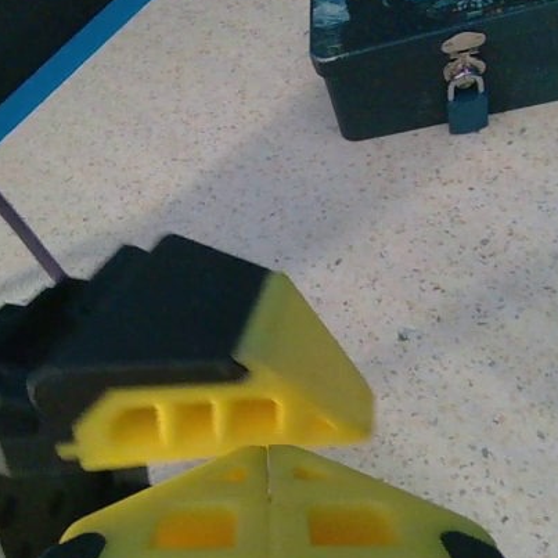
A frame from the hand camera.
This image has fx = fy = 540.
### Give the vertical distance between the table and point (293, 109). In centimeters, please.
Measured up from the table, point (293, 109) is at 0.0cm.

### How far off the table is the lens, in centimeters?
The lens's height over the table is 28.3cm.

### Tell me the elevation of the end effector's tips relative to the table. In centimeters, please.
To bring its tips level with the table, the hand must descend 19.2cm.

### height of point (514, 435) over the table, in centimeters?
Measured up from the table, point (514, 435) is at 0.0cm.

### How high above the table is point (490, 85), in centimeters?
Measured up from the table, point (490, 85) is at 2.7cm.

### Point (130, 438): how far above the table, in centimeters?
Relative to the table, the height of point (130, 438) is 19.0cm.

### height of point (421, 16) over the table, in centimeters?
Point (421, 16) is 7.5cm above the table.

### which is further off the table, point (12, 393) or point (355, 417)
The one that's higher is point (12, 393).

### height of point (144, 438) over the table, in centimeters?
Measured up from the table, point (144, 438) is at 18.9cm.

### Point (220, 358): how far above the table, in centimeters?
Point (220, 358) is 19.9cm above the table.

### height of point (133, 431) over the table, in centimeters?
Measured up from the table, point (133, 431) is at 19.0cm.

